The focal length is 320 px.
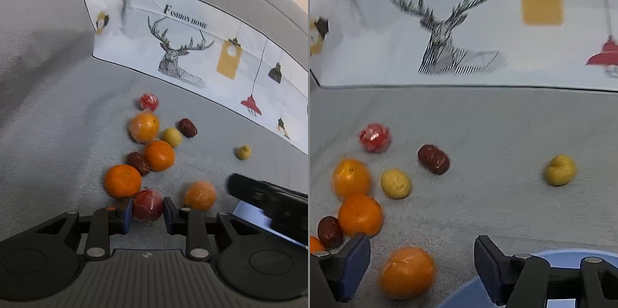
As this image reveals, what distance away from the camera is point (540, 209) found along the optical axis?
0.255 m

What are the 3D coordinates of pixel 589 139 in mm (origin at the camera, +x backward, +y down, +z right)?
(-303, -16, 127)

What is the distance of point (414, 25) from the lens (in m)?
0.481

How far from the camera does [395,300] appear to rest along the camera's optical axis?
0.209 meters

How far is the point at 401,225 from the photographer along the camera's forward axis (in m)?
0.259

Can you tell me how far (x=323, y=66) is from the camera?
1.463 feet

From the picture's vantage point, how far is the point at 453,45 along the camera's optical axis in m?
0.454

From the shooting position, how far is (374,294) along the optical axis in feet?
0.702

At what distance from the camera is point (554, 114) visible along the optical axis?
0.337m

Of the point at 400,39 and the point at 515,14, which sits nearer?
the point at 515,14

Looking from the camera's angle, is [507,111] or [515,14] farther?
[515,14]

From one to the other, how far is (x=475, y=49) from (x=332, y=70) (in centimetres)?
22.3

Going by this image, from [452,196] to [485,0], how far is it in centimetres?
32.1

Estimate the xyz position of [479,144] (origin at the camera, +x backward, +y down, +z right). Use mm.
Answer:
(-319, -9, 16)

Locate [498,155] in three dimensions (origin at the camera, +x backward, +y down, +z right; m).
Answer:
(-0.306, 0.002, 0.034)

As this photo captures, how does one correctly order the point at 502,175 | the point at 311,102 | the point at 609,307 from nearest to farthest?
the point at 609,307 → the point at 502,175 → the point at 311,102

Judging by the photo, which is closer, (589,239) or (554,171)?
(589,239)

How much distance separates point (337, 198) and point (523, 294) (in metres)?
0.253

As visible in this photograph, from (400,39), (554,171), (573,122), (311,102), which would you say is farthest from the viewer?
(400,39)

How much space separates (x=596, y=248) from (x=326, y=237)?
21.5 cm

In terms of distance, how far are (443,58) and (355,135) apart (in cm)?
17.8

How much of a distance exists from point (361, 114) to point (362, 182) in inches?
5.45

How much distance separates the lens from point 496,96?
372mm
